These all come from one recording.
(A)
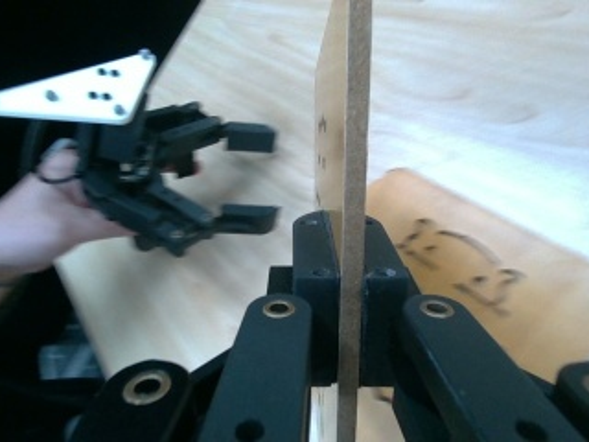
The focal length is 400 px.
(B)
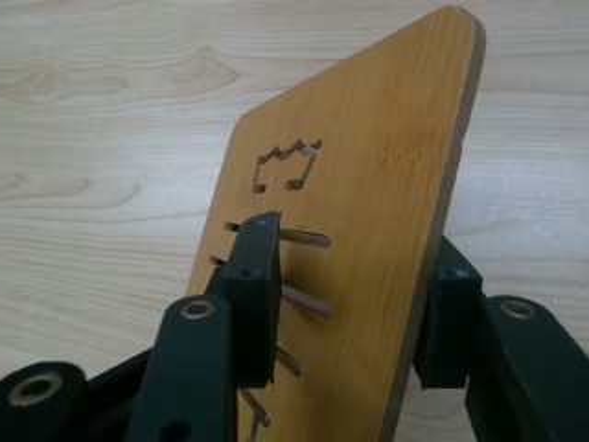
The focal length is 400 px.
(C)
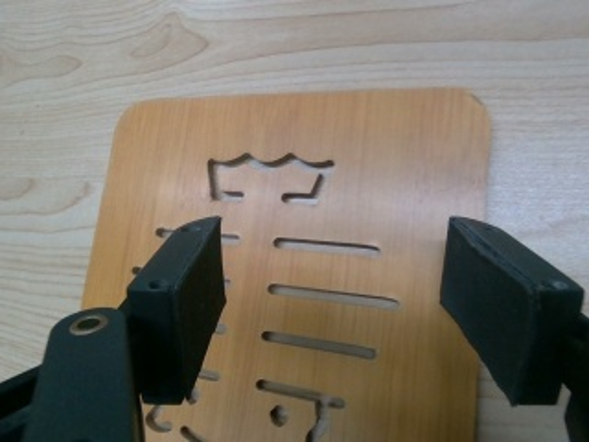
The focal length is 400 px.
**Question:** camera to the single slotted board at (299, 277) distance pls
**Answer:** Around 13.1 centimeters.

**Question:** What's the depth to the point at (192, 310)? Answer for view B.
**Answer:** Roughly 7.2 centimeters from the viewpoint.

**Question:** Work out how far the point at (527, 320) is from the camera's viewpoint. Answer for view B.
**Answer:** Approximately 6.7 centimeters.

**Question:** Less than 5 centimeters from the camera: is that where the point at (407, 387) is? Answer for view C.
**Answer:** No.

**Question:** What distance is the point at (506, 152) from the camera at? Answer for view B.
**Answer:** Depth: 16.0 centimeters.

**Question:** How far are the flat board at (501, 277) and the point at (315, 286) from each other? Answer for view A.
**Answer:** I get 15.4 centimeters.

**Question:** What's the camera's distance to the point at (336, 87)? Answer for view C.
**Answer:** Somewhere near 13.9 centimeters.

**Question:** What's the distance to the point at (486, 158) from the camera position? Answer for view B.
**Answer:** Roughly 16.2 centimeters.

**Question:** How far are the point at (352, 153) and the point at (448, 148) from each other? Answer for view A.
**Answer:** Around 19.3 centimeters, point to point.

